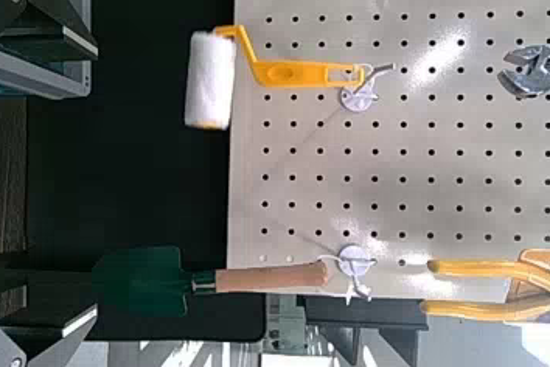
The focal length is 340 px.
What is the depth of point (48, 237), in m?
0.399
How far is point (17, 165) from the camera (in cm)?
39.6
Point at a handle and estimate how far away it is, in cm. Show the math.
Location: (299, 276)
Edge pixels: (215, 282), (327, 273)
Size in pixels = sqrt((327 - 215)^2 + (282 - 273)^2) = 112 px
True size ≈ 8.9 cm
Depth = focal length * true size / size in pixels = 340 * 8.9 / 112 = 27.0 cm
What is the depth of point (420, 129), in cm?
34.9
